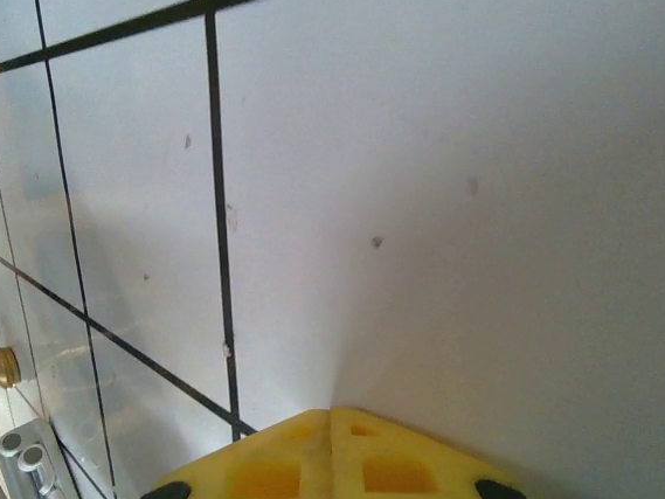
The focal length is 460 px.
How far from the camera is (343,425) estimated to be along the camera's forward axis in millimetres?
80

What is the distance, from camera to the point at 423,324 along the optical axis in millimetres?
75

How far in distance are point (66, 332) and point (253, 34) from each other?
18.0cm

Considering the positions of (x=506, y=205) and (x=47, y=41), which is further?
(x=47, y=41)

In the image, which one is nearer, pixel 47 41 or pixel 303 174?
pixel 303 174

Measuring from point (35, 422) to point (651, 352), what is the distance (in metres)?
0.309

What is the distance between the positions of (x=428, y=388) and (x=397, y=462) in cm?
1.3

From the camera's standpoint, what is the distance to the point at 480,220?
6.5 cm

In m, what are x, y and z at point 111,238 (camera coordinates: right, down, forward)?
(-0.074, -0.004, 0.152)

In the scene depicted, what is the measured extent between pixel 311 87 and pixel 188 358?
0.087 meters

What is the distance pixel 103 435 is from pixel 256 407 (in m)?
0.131

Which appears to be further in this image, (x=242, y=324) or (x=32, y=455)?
(x=32, y=455)

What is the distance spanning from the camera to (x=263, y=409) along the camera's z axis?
0.364 ft

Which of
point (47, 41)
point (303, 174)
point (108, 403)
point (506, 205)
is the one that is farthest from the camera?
point (108, 403)

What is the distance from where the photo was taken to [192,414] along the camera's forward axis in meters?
0.137

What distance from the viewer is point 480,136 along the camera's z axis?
0.063m

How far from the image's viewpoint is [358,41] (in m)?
0.073

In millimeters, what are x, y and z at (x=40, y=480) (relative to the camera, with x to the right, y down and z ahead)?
(-167, 132, 253)

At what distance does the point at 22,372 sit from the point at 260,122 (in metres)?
0.293

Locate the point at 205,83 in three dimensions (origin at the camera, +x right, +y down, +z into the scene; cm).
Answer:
(-2.8, -3.6, 10.1)

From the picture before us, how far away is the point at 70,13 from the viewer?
13.9 centimetres

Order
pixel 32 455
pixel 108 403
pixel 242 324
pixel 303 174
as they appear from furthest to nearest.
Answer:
pixel 32 455 > pixel 108 403 > pixel 242 324 > pixel 303 174

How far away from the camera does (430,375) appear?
76 mm
